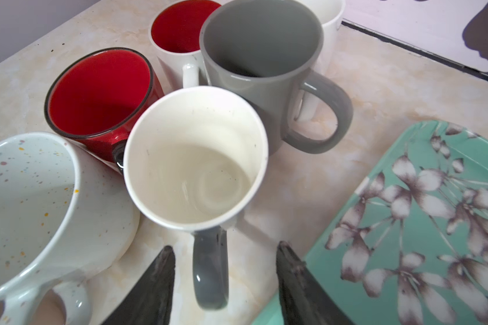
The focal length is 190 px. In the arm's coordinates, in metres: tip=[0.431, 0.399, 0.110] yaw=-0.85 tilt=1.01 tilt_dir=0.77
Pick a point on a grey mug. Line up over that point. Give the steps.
Grey mug: at (262, 37)
Going straight down, the gripper lands at: (227, 256)
Error right in the picture ≈ 0.030 m
Error up in the picture ≈ 0.144 m
Picture right, in the arm's axes = (cos(yaw), sin(yaw)) = (cos(-0.85), sin(-0.85)) = (0.660, -0.751)
Picture up, in the arm's axes = (-sin(yaw), cos(yaw)) = (0.751, 0.660)
Move = error right · picture right + error up · picture up = 0.030 · (0.660, -0.751) + 0.144 · (0.751, 0.660) = (0.128, 0.073) m
Target = tip + move = (0.431, 0.399) + (0.128, 0.073) = (0.559, 0.472) m
Length of the move = √(0.128² + 0.073²) = 0.147 m
Lined up to begin with (within 0.02 m)? 0.147 ≥ 0.02, so no
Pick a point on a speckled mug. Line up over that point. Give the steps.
Speckled mug: at (14, 202)
Going straight down, the gripper lands at: (227, 256)
Error right in the picture ≈ -0.157 m
Error up in the picture ≈ 0.032 m
Picture right, in the arm's axes = (cos(yaw), sin(yaw)) = (cos(-0.85), sin(-0.85)) = (0.660, -0.751)
Picture up, in the arm's axes = (-sin(yaw), cos(yaw)) = (0.751, 0.660)
Move = error right · picture right + error up · picture up = -0.157 · (0.660, -0.751) + 0.032 · (0.751, 0.660) = (-0.080, 0.139) m
Target = tip + move = (0.431, 0.399) + (-0.080, 0.139) = (0.351, 0.538) m
Length of the move = √((-0.080)² + 0.139²) = 0.160 m
Lined up to begin with (within 0.02 m)? 0.160 ≥ 0.02, so no
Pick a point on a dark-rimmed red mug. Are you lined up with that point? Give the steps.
Dark-rimmed red mug: at (98, 92)
Going straight down, the gripper lands at: (227, 256)
Error right in the picture ≈ -0.128 m
Error up in the picture ≈ 0.134 m
Picture right, in the arm's axes = (cos(yaw), sin(yaw)) = (cos(-0.85), sin(-0.85)) = (0.660, -0.751)
Picture up, in the arm's axes = (-sin(yaw), cos(yaw)) = (0.751, 0.660)
Move = error right · picture right + error up · picture up = -0.128 · (0.660, -0.751) + 0.134 · (0.751, 0.660) = (0.016, 0.185) m
Target = tip + move = (0.431, 0.399) + (0.016, 0.185) = (0.447, 0.584) m
Length of the move = √(0.016² + 0.185²) = 0.186 m
Lined up (within 0.02 m)? 0.186 ≥ 0.02, so no
